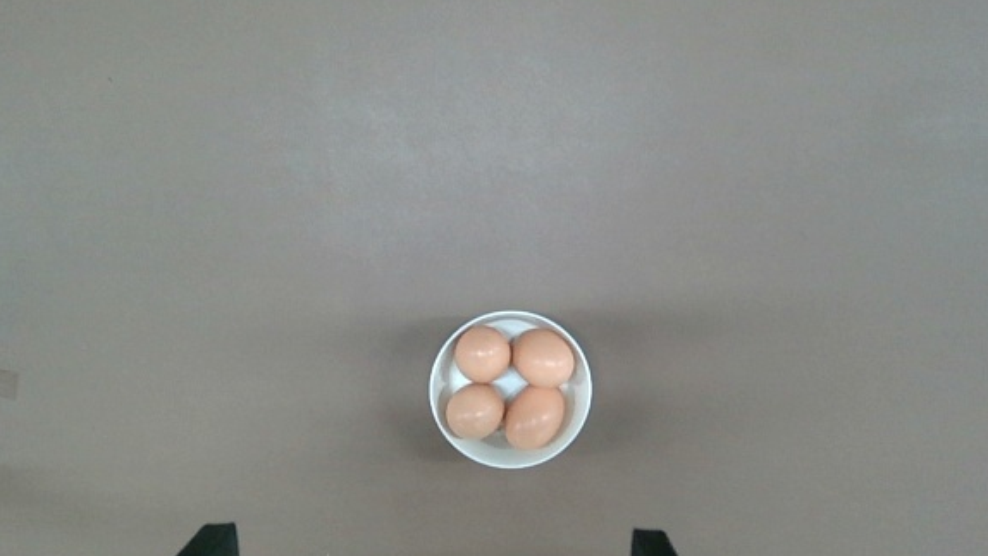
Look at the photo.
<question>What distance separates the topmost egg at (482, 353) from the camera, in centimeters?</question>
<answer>48.3 centimeters</answer>
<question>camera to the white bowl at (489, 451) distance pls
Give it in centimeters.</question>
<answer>51.0 centimeters</answer>
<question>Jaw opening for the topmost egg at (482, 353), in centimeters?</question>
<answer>4.0 centimeters</answer>
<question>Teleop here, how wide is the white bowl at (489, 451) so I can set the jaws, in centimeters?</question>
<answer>12.1 centimeters</answer>
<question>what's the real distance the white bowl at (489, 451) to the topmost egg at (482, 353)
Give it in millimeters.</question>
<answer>82 millimeters</answer>
